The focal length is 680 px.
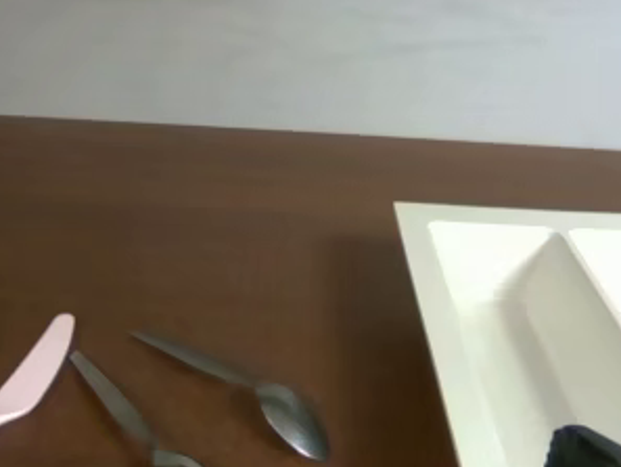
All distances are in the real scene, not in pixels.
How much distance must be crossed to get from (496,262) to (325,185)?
16.6 centimetres

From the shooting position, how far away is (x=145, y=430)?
310 millimetres

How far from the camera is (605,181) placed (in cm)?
57.6

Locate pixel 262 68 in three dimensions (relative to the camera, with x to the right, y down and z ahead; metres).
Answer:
(-0.043, -0.145, 0.593)

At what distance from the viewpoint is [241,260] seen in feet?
1.44

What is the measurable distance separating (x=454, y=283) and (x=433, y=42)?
25.2 cm

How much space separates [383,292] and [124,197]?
206mm

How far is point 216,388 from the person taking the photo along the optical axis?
0.34m

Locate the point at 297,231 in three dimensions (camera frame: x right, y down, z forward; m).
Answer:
(-0.010, -0.001, 0.474)

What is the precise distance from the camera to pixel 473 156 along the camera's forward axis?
0.60 meters

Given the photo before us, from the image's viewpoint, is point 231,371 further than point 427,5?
No

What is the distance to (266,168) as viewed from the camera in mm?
553

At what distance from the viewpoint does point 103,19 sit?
0.57 meters

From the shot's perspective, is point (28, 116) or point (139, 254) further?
point (28, 116)

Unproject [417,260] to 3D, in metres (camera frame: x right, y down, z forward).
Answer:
(0.055, 0.014, 0.372)

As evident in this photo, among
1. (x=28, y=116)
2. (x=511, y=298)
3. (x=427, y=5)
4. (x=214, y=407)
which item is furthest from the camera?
(x=28, y=116)

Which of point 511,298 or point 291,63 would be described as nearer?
point 511,298

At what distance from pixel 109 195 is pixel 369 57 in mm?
251

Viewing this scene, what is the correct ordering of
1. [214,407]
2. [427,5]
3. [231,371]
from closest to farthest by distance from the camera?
[214,407] → [231,371] → [427,5]

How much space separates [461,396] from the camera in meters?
0.29

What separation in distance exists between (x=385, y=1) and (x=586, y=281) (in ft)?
0.98

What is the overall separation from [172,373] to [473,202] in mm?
282

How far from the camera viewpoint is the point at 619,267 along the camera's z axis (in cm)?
41.6
